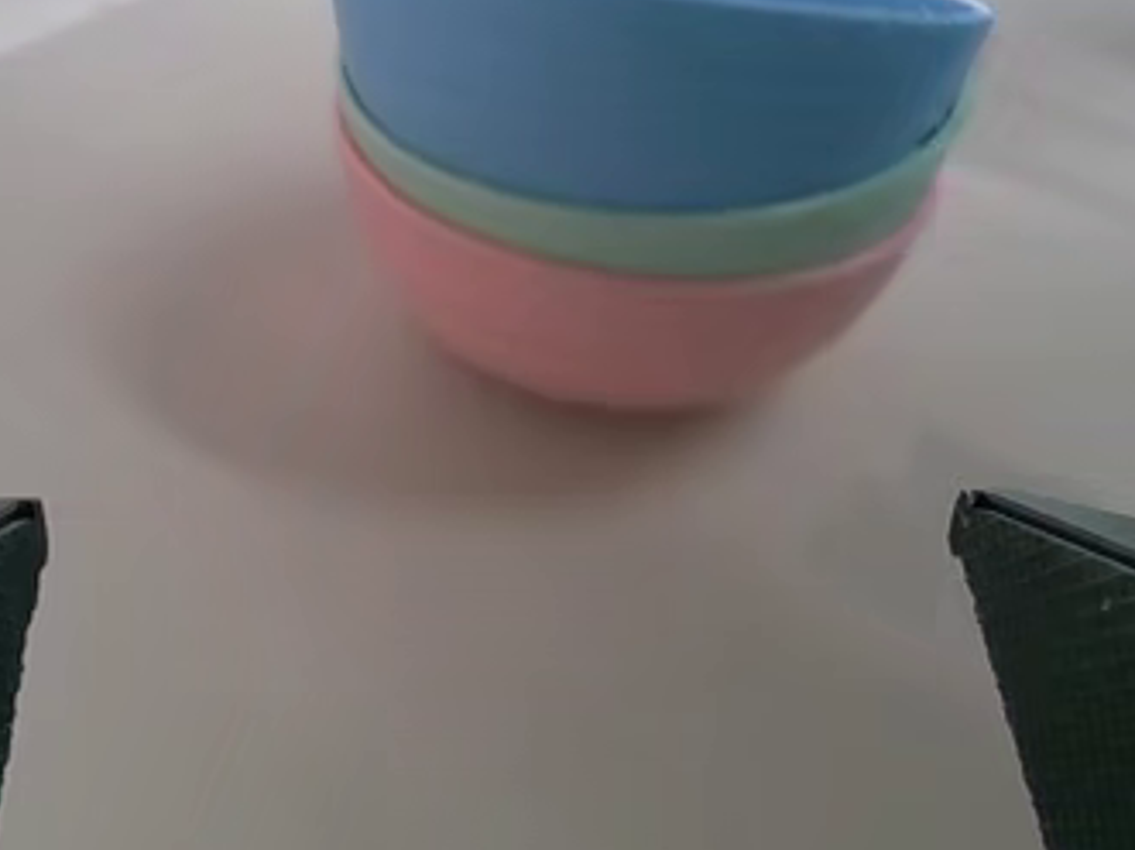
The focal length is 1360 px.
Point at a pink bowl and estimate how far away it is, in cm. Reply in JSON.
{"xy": [581, 334], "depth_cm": 25.4}
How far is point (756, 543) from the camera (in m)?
0.273
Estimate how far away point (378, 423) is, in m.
0.296
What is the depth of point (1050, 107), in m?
0.420
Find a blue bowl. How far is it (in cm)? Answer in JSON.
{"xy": [588, 66], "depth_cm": 22.1}
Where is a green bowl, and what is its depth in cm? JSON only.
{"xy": [810, 231], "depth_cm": 23.9}
